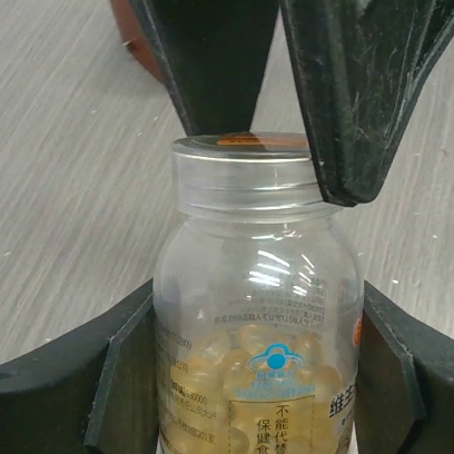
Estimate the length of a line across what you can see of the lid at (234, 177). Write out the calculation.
Real size ≈ 2.9 cm
Endpoints: (176, 177), (315, 177)
Size in pixels = 315 - 176 = 139 px
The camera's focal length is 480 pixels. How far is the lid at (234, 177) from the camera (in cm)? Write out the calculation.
Distance from the camera = focal length * real size / size in pixels = 480 * 2.9 / 139 = 10.0 cm
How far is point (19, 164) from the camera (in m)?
0.439
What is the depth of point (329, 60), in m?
0.078
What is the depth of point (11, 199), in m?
0.422
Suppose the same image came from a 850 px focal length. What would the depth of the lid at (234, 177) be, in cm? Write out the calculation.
Distance from the camera = focal length * real size / size in pixels = 850 * 2.9 / 139 = 17.7 cm
